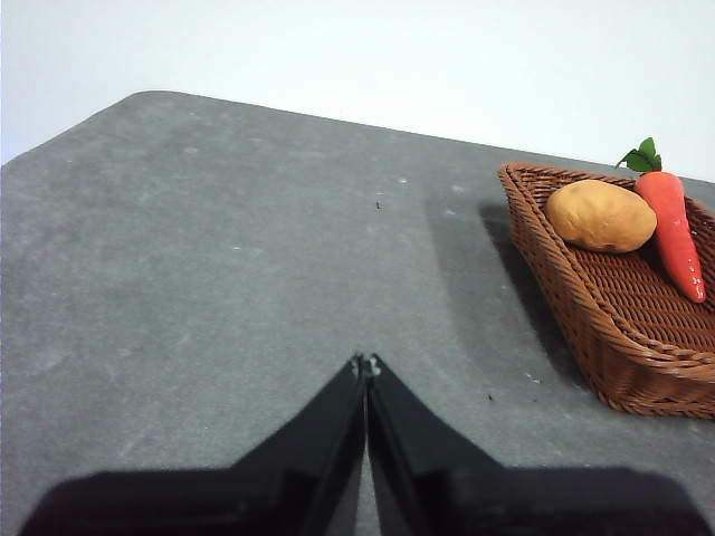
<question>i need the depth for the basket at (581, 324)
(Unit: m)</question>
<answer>0.300 metres</answer>
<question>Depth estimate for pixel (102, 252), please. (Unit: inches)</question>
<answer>14.4 inches</answer>
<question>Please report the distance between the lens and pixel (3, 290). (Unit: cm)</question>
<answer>31.5 centimetres</answer>
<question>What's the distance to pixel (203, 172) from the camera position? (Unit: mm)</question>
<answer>512 millimetres</answer>
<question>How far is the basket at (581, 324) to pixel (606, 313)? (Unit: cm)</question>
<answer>2.2 centimetres</answer>
